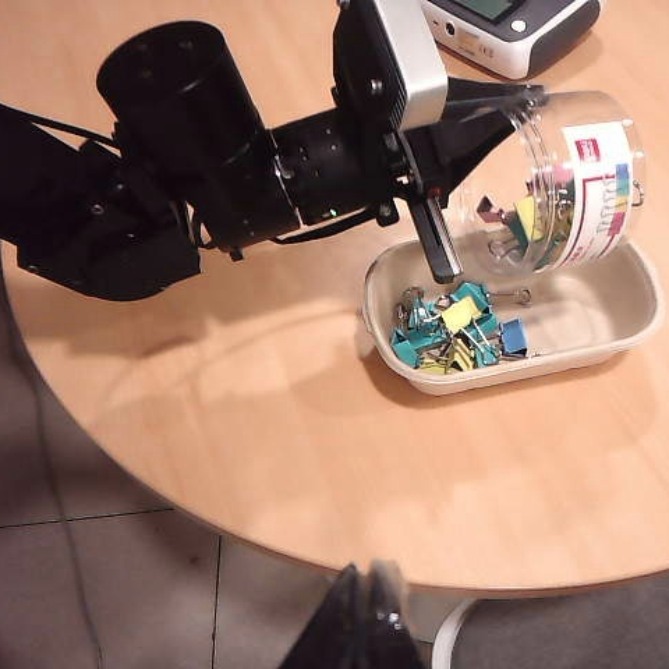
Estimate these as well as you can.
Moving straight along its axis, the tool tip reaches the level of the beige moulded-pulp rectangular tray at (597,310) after 339mm.
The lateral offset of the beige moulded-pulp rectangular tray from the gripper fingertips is 131mm to the right.
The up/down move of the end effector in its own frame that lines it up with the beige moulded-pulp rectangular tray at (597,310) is 144mm down.
